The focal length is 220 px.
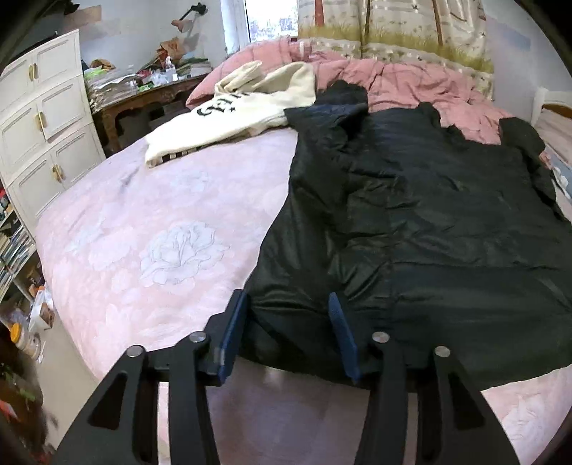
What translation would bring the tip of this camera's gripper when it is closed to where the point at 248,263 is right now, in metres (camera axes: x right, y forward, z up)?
(-0.027, 0.032, 0.017)

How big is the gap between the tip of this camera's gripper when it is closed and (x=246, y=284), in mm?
25

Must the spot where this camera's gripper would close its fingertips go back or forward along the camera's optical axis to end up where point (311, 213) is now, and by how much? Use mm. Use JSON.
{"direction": "forward", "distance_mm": 36}

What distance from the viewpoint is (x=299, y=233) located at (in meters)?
0.149

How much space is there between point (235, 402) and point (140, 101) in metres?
1.452

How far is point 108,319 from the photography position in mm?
125

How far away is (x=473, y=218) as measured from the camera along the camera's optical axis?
0.513ft

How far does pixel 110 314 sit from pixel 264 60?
2.519 feet

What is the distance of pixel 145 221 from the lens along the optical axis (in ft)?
0.713

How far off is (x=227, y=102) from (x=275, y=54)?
295 mm

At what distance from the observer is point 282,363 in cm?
10.1

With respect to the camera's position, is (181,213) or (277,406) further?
(181,213)

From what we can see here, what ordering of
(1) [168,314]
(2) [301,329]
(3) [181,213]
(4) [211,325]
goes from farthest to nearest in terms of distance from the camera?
1. (3) [181,213]
2. (1) [168,314]
3. (2) [301,329]
4. (4) [211,325]

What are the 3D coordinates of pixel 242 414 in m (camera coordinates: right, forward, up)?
(-0.022, 0.085, -0.091)

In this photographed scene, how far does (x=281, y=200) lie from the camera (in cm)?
22.7

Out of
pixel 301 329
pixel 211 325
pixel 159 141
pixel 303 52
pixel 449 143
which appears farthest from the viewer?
pixel 303 52

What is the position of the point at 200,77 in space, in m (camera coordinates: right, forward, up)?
(-0.605, 1.173, 1.159)

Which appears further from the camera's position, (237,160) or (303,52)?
(303,52)

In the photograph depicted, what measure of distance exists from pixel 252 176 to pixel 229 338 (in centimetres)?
23.1

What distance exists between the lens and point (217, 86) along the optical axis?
0.469 meters

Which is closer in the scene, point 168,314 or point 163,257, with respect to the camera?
point 168,314

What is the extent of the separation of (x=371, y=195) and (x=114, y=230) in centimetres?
29.6

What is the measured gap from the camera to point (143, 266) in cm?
16.5

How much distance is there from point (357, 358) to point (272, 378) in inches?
2.25

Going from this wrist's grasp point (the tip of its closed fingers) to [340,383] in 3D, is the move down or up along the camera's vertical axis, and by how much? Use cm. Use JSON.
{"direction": "down", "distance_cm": 4.2}

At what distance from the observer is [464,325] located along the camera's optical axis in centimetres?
9.6

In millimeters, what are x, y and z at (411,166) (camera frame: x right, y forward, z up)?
(161, 235, 92)
